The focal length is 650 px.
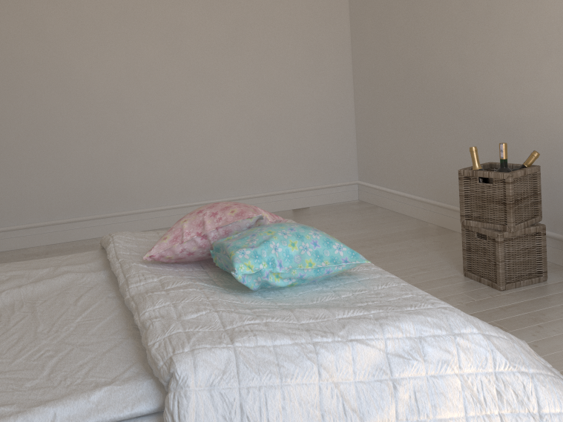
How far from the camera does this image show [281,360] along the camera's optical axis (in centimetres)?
130

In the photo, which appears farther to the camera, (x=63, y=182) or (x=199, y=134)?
(x=199, y=134)

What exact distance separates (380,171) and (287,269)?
337cm

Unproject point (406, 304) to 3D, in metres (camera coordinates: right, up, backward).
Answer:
(0.28, -0.21, -1.53)

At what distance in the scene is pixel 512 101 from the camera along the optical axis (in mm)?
3471

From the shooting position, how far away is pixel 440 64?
158 inches

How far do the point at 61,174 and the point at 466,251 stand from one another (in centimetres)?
269

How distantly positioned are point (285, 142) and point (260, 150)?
0.68 ft

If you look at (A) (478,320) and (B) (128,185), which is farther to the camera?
(B) (128,185)

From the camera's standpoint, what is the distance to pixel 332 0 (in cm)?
491

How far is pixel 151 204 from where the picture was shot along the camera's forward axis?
4676 millimetres

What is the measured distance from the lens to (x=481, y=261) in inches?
124

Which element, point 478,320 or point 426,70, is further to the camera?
point 426,70

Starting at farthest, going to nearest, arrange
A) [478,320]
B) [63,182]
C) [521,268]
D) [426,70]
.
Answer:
1. [63,182]
2. [426,70]
3. [521,268]
4. [478,320]

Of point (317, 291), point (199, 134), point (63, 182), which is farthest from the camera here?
point (199, 134)

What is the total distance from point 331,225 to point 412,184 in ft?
2.07

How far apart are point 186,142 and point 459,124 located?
75.6 inches

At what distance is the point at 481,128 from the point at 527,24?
688 mm

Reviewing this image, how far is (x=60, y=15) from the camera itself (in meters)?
4.22

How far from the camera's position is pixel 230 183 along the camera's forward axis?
16.0ft

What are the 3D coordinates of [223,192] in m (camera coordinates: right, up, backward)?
(-0.43, 0.14, -4.86)

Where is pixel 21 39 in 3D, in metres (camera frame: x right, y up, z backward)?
(-1.70, 1.11, -4.16)

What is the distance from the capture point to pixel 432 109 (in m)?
4.16
